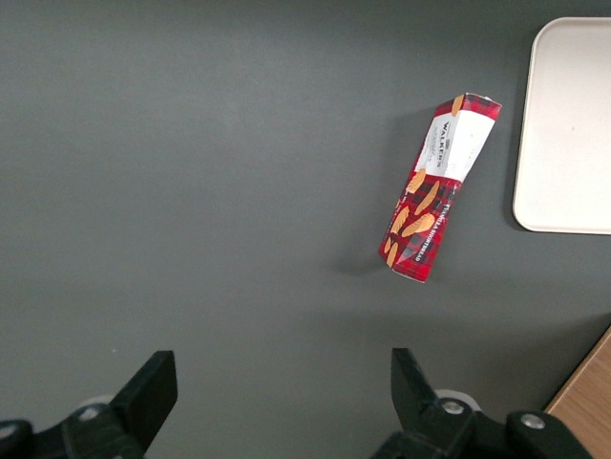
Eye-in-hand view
Q1. What's the camera's distance to the point at <572, 42>?
A1. The depth is 46.8 cm.

Q2. How far does the camera sit from the point at <211, 269>?
A2. 53.7 cm, roughly.

Q3. The point at <483, 296> to the point at <296, 201>, how far?
A3. Best guess: 29.6 cm.

Q4. Is the point at <483, 296> out past 100 cm from the camera?
A4. No.

Q5. How far back from the lens is the point at <386, 383>?
A5. That's 54.8 cm.

Q6. From this vantage point, how far off is the point at <264, 64>?
A6. The camera is 49.3 cm from the point at <264, 64>.

Q7. What's the depth of the point at <29, 126> in this frame?
A7. Roughly 51.8 cm from the viewpoint.

